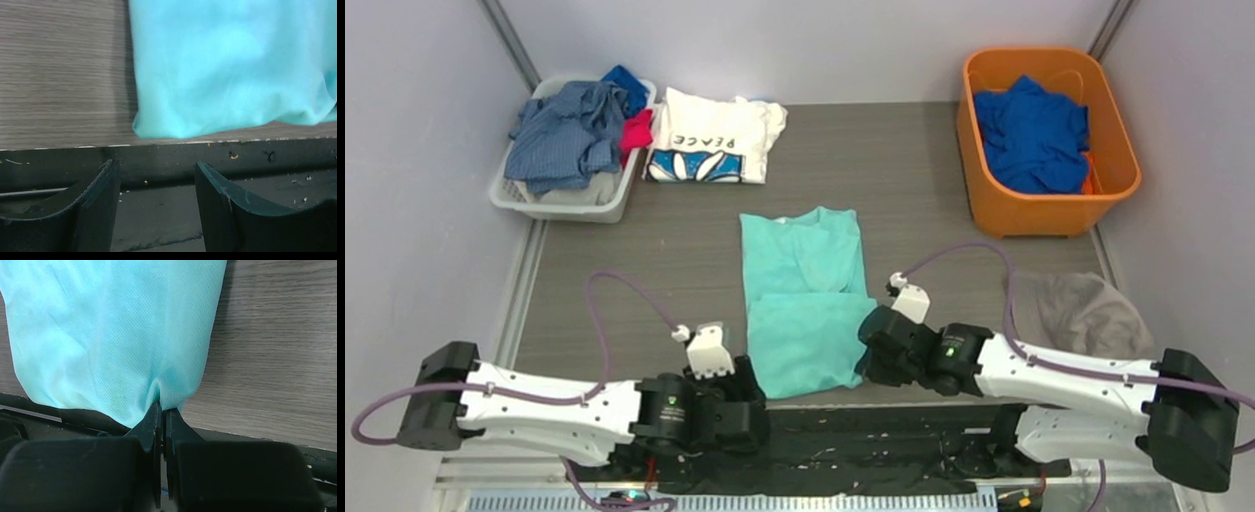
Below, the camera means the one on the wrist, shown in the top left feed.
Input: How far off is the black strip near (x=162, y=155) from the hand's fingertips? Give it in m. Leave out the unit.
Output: 0.070
